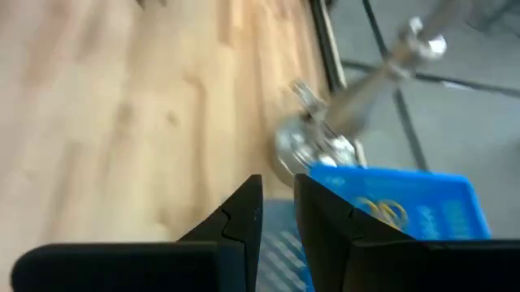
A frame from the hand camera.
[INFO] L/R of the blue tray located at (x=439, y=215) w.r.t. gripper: Right.
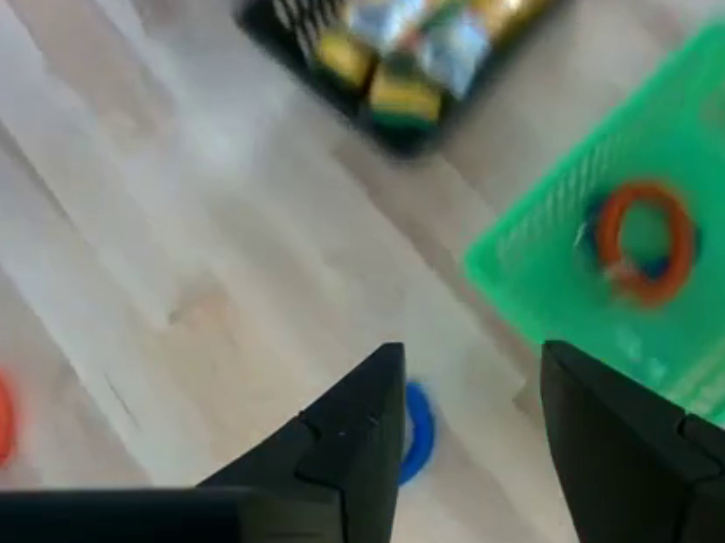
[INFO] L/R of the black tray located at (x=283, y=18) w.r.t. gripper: Left.
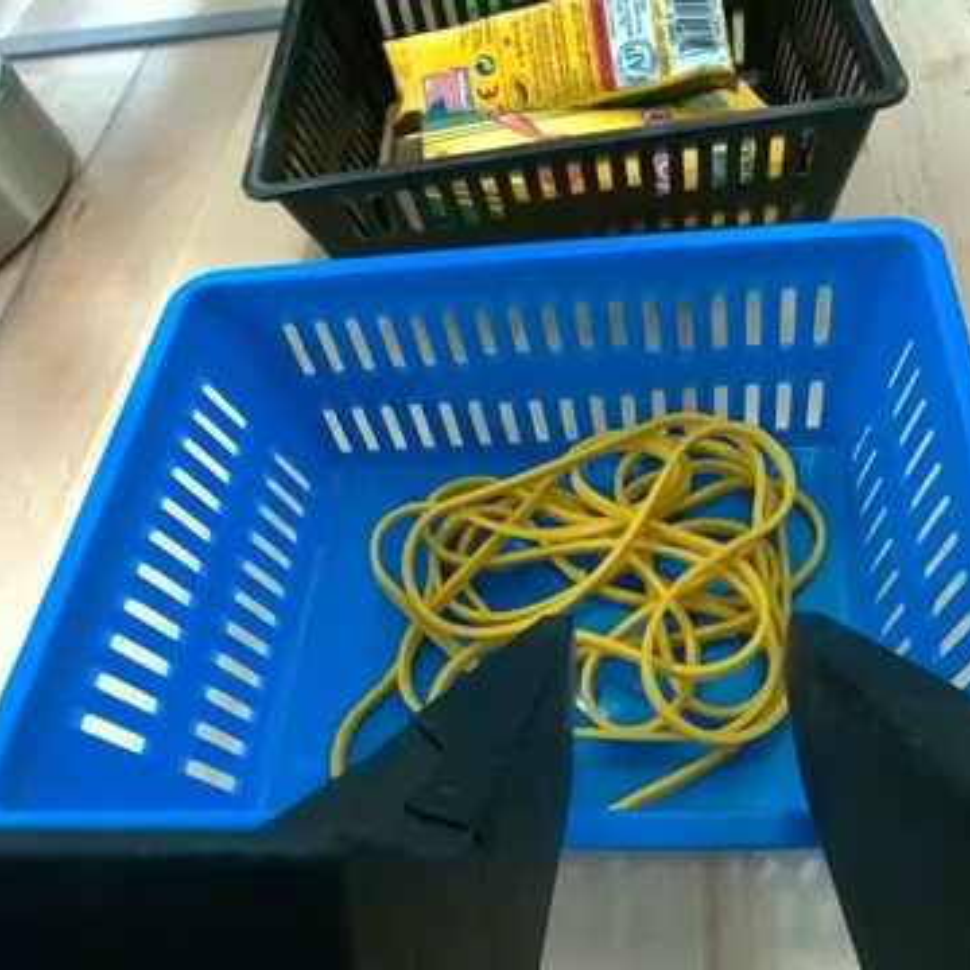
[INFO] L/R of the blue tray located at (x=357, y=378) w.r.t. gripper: Left.
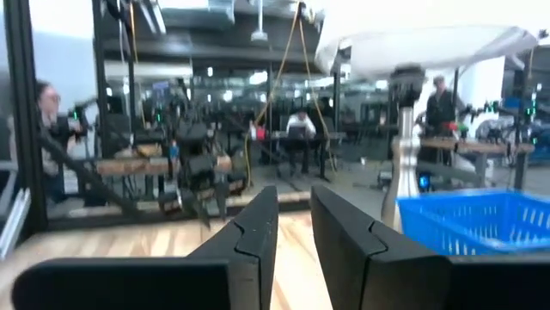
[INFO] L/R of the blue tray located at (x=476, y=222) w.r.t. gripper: Right.
